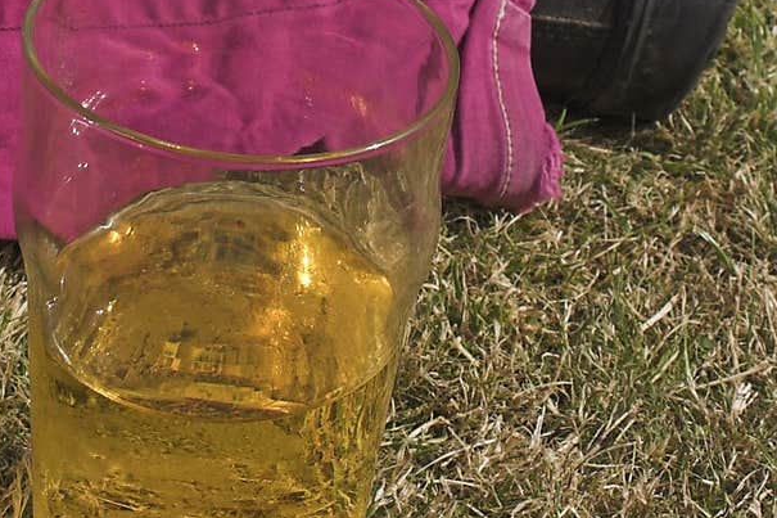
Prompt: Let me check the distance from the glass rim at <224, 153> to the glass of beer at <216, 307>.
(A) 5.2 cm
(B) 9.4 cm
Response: A

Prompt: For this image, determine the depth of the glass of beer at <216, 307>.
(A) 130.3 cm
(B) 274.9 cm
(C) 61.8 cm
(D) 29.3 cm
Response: C

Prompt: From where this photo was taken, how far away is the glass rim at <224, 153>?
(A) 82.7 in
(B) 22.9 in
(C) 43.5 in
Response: B

